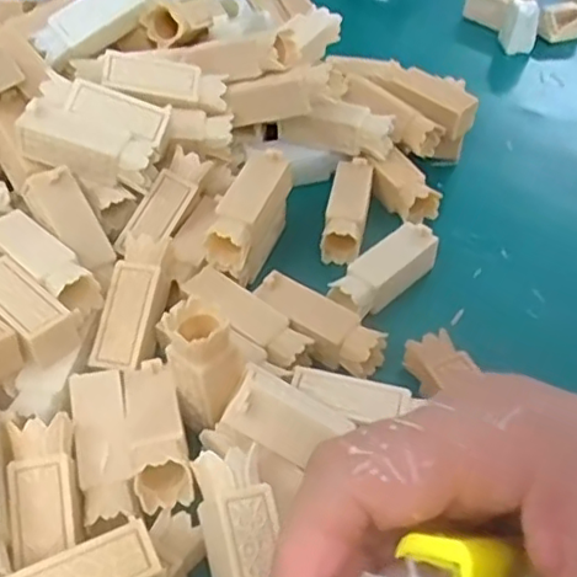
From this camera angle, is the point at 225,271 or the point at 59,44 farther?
the point at 59,44

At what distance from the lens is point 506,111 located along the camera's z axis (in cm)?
44.6

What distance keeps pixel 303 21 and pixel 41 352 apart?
0.782 feet

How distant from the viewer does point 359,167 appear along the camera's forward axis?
38.0 cm

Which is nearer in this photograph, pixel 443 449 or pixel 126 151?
pixel 443 449

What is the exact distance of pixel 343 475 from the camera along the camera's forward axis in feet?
0.44

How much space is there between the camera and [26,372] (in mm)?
285

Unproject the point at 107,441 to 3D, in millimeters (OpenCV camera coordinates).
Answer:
(-66, 56, 262)

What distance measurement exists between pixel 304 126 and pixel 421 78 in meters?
0.07

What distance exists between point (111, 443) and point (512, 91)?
13.53 inches

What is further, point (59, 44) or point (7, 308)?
point (59, 44)

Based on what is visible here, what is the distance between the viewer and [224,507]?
0.23 m

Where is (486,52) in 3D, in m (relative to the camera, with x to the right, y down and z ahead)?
(0.141, -0.167, 0.505)

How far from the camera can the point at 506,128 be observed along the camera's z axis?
433 mm

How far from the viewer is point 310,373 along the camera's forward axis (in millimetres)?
288

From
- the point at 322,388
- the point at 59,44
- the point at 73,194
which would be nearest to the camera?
the point at 322,388

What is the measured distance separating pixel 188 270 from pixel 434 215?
0.445 ft

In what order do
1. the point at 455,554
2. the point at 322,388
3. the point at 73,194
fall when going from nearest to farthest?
the point at 455,554 → the point at 322,388 → the point at 73,194

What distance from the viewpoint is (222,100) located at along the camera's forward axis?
0.37 m

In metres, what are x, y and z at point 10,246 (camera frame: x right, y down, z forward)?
(-0.116, -0.017, 0.306)

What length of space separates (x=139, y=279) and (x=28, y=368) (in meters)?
0.06

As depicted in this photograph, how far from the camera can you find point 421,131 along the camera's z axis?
0.39 meters

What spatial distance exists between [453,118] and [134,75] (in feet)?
0.55
